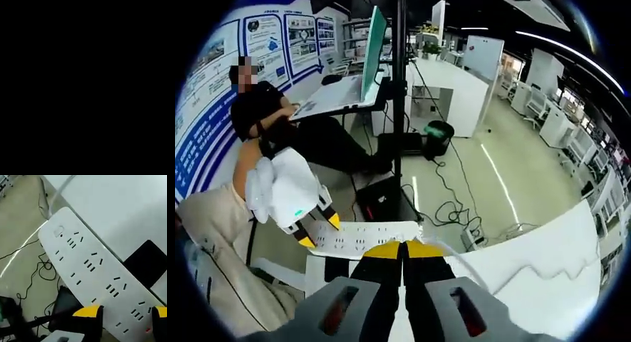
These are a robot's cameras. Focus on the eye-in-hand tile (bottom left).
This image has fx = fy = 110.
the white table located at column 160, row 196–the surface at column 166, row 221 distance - 65 mm.
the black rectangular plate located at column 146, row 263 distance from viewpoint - 132 mm.
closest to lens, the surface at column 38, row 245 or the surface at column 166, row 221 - The surface at column 166, row 221.
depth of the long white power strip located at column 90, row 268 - 141 mm.
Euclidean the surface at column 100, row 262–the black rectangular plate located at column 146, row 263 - 63 mm.
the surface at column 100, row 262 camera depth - 138 mm.
